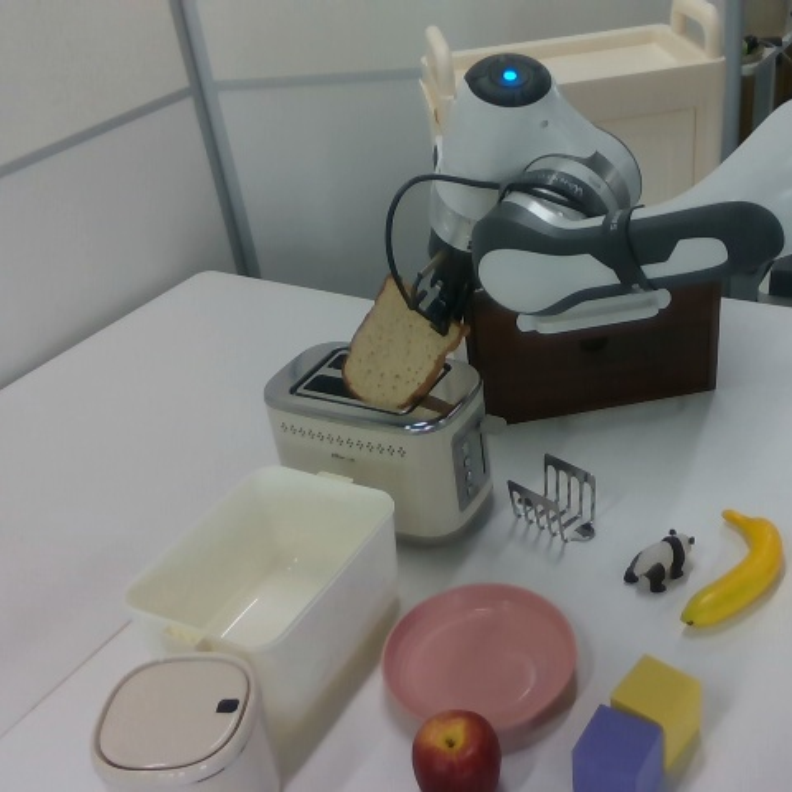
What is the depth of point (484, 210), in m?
0.90
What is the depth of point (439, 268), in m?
1.00
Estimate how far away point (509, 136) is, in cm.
82.3
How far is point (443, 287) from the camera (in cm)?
101.2
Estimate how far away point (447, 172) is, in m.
0.89
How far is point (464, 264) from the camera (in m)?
0.98
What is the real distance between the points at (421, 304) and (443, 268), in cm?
4.8
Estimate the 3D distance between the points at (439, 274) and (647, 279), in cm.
29.8
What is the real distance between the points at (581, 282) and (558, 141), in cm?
12.9
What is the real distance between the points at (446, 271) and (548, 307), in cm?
20.4
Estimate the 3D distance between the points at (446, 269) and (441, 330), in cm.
12.7
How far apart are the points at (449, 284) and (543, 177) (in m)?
0.22
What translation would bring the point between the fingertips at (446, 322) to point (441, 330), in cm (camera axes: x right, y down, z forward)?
-0.5, 1.1, -2.1
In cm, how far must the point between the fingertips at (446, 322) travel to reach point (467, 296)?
5.5
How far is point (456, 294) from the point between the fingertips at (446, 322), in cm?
9.0
